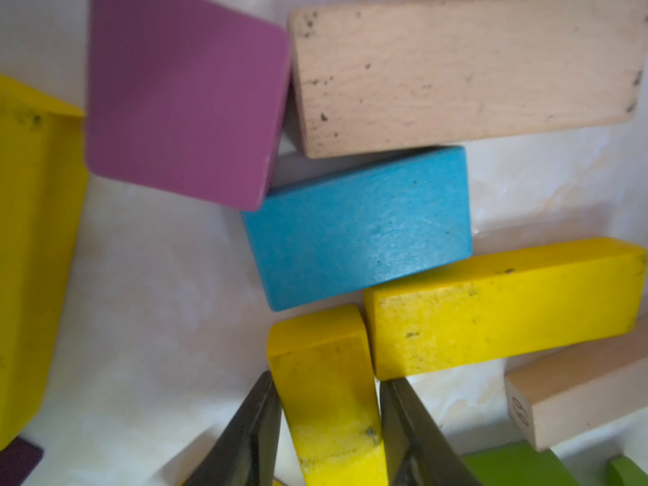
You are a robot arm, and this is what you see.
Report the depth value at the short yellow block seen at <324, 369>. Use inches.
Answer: Its depth is about 3.2 in.
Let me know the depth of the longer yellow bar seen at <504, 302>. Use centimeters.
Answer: Roughly 8.5 cm from the viewpoint.
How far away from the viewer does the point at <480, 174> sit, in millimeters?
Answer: About 86 mm.
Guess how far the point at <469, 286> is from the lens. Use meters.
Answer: Its depth is about 0.082 m.
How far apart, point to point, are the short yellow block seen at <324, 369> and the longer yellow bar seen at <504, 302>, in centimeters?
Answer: About 5.9 cm.
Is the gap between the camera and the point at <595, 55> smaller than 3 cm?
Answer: no
